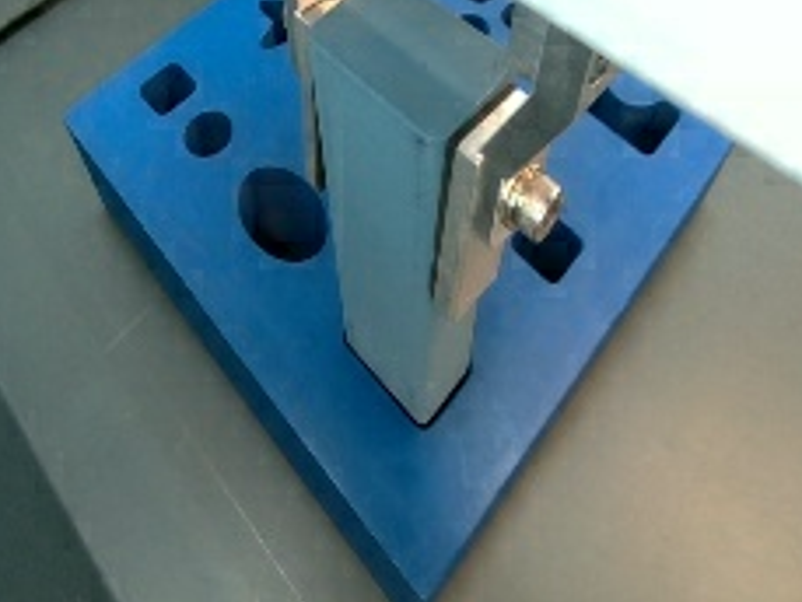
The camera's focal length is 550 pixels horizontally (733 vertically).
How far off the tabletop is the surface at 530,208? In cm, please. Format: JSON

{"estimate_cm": 13.7}

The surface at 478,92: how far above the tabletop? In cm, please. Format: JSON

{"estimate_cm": 14.4}

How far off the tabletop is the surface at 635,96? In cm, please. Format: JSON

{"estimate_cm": 4.9}

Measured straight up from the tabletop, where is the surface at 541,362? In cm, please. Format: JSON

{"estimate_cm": 5.0}

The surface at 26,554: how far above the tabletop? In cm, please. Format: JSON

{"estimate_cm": 3.0}

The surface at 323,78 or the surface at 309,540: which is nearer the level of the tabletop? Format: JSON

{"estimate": "surface at 309,540"}

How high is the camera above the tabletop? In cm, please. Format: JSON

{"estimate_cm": 22.6}

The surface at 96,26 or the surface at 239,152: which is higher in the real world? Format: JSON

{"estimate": "surface at 239,152"}

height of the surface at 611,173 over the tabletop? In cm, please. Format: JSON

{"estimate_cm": 5.0}

